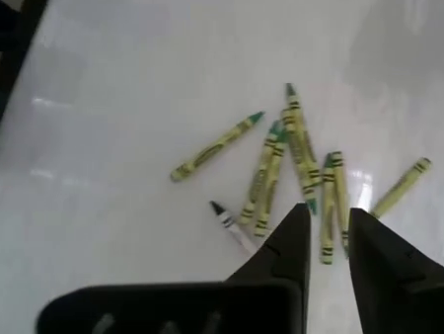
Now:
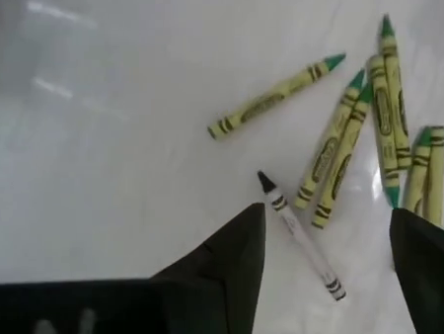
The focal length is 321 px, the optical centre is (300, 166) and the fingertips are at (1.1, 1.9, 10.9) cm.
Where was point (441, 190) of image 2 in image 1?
[347, 196]
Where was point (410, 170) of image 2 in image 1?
[322, 185]
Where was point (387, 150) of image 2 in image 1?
[302, 173]
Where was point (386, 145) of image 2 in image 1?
[301, 170]
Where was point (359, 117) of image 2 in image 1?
[279, 153]
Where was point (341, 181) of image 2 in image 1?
[272, 200]
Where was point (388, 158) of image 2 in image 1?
[304, 179]
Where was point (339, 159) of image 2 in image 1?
[269, 184]
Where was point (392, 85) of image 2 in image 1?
[299, 128]
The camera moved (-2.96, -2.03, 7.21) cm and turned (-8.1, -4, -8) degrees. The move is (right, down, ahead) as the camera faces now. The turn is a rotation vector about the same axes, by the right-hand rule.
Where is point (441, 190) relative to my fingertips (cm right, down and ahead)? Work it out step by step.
Same point in image 1: (347, 196)
Lens distortion: small
Without the rotation = (347, 196) rotated by (8.1, 4, 8) degrees = (368, 159)
Parallax in x = 368 - 441 = -73 px
Pixels from centre = 368 - 300 = 68 px
Depth = (focal length * move right - pixels from centre * move ahead) / parallax = (321 * (-2.96) - 68 * 7.21) / (-73) = (-950.16 - 490.28) / (-73) = -1440.44 / (-73) = 19.7 cm
Right of the camera = (x - centre x) * depth / focal length = (441 - 300) * 19.7 / 321 = 8.7 cm
Down from the camera = (y - centre y) * depth / focal length = (190 - 166) * 19.7 / 321 = 1.5 cm
Offset = (right, down, depth) - fingertips = (8.7, 1.5, 19.7) - (1.1, 1.9, 10.9) = (7.6, -0.4, 8.8) cm
Would closing now pinch that exact spot? no
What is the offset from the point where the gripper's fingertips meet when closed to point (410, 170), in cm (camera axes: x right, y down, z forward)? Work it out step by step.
Same point in image 1: (322, 185)
Lens distortion: small
Without the rotation = (322, 185) rotated by (8.1, 4, 8) degrees = (345, 144)
Parallax in x = 345 - 410 = -65 px
Pixels from centre = 345 - 300 = 45 px
Depth = (focal length * move right - pixels from centre * move ahead) / parallax = (321 * (-2.96) - 45 * 7.21) / (-65) = (-950.16 - 324.45) / (-65) = -1274.61 / (-65) = 19.6 cm
Right of the camera = (x - centre x) * depth / focal length = (410 - 300) * 19.6 / 321 = 6.7 cm
Down from the camera = (y - centre y) * depth / focal length = (170 - 166) * 19.6 / 321 = 0.2 cm
Offset = (right, down, depth) - fingertips = (6.7, 0.2, 19.6) - (1.1, 1.9, 10.9) = (5.6, -1.7, 8.7) cm
Would closing now pinch that exact spot? no
